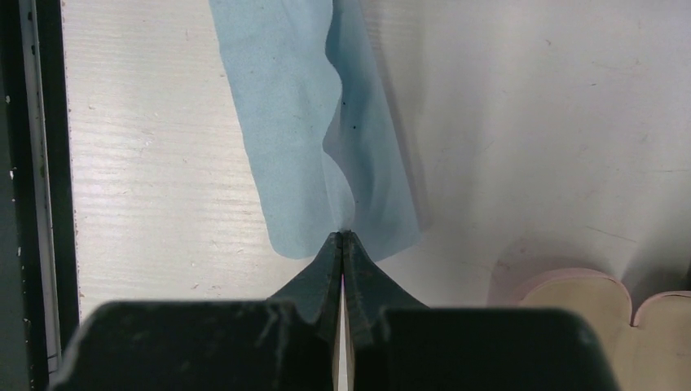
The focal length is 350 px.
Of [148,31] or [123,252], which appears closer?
[148,31]

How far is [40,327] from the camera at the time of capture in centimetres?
21.1

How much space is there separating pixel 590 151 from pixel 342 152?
0.11 m

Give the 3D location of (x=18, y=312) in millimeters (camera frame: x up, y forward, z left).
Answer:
(-70, 209, 193)

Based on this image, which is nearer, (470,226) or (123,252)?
(470,226)

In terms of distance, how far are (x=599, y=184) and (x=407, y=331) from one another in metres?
0.17

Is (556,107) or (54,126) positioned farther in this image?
(54,126)

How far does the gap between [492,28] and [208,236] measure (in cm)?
17.0

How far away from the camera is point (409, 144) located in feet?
0.55

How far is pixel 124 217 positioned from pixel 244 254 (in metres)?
0.07

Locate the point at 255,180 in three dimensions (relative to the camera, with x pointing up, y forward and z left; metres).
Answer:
(0.007, 0.176, 0.044)

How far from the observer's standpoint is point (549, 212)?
0.543ft

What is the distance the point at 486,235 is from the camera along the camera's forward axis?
0.559 feet

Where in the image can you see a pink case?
[570, 301]

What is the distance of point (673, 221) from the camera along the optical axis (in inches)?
6.31

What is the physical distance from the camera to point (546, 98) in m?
0.16

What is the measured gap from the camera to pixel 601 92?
6.07 inches

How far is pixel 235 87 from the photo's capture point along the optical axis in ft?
0.56
